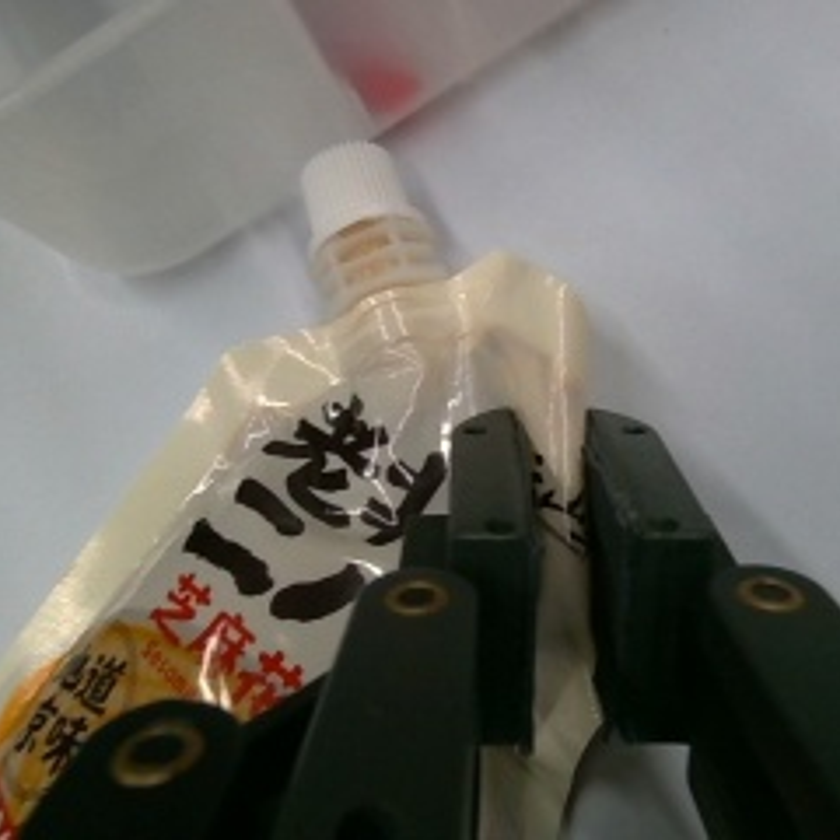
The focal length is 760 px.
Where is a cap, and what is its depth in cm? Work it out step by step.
Position in the image: (348, 176)
Opposite edges: (308, 205), (398, 176)
Size in the image = sqrt((398 - 308)^2 + (205 - 176)^2) = 95 px
Actual size ≈ 1.5 cm
Distance from the camera = focal length * actual size / size in the image = 760 * 1.5 / 95 = 12.0 cm
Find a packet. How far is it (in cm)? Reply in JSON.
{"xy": [194, 610], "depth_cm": 10.8}
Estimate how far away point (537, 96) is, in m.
0.146
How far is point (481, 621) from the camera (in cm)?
7.0
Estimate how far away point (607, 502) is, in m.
0.077
